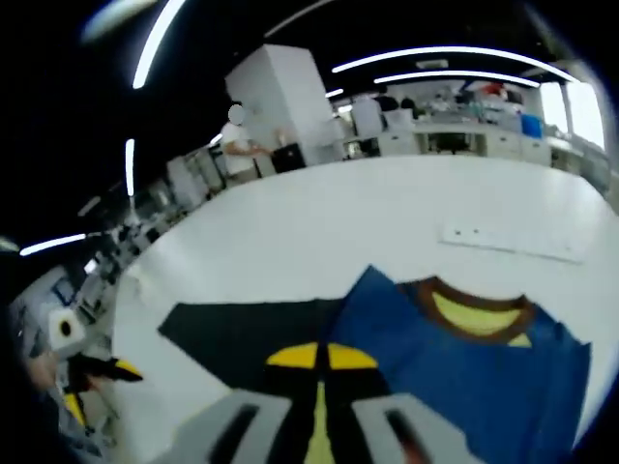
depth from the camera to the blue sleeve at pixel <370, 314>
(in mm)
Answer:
200 millimetres or so.
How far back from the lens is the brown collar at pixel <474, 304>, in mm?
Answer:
Maybe 166 millimetres.
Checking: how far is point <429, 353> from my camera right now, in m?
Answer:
About 0.147 metres from the camera.
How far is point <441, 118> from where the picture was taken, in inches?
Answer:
I'd estimate 107.1 inches.
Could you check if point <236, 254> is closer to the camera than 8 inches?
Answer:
nope
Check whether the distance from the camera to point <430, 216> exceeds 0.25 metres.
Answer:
yep
